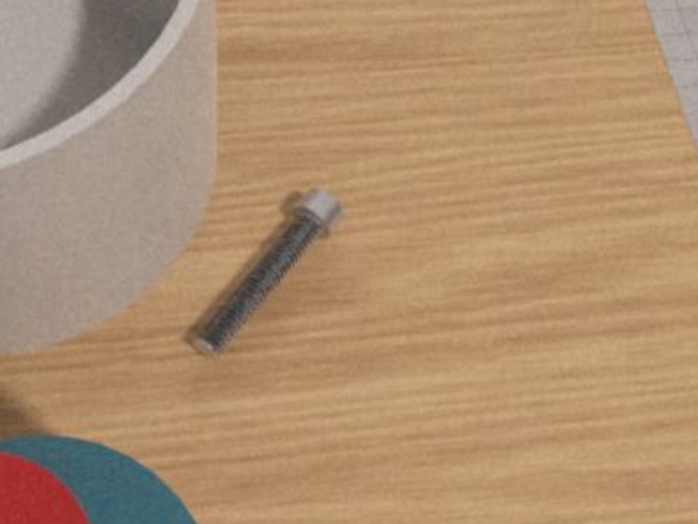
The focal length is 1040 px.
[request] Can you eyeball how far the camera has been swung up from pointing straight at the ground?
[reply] approximately 28°
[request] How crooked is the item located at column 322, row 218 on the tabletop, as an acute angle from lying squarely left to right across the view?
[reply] approximately 55°
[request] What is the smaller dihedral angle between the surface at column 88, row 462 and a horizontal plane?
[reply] approximately 55°
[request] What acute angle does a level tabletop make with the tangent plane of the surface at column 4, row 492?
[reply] approximately 0°
